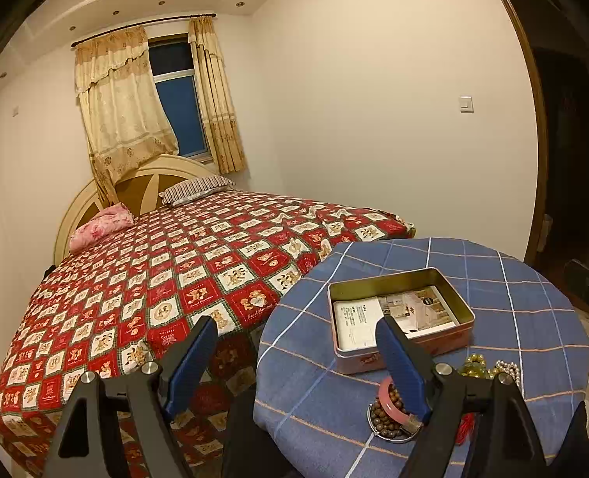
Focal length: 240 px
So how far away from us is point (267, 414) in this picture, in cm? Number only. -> 21.8
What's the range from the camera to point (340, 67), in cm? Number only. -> 151.8
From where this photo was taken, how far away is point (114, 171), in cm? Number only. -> 159.3
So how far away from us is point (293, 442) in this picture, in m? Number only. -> 0.182
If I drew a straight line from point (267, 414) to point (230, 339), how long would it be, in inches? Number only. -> 8.8
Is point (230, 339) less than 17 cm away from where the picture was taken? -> no
